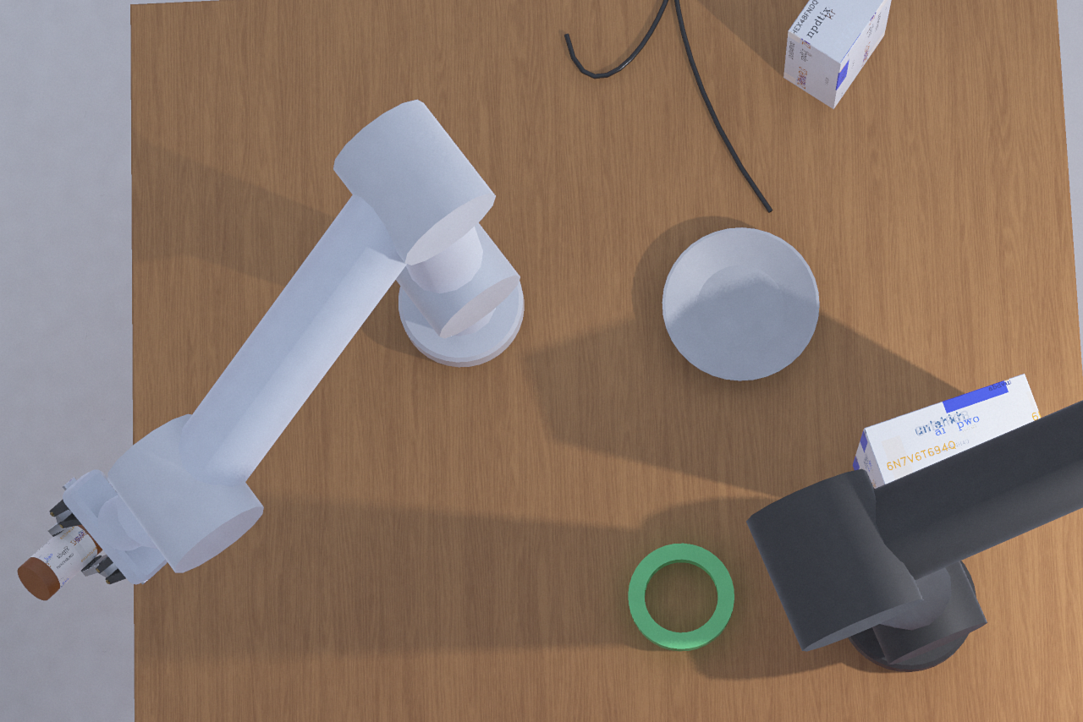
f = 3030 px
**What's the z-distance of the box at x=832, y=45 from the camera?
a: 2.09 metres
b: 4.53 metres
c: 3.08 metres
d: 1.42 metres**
c

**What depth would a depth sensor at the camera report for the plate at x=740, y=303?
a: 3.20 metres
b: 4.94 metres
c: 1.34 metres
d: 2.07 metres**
a

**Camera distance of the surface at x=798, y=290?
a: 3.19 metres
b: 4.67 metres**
a

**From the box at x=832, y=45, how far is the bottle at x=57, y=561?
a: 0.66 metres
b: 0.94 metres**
b

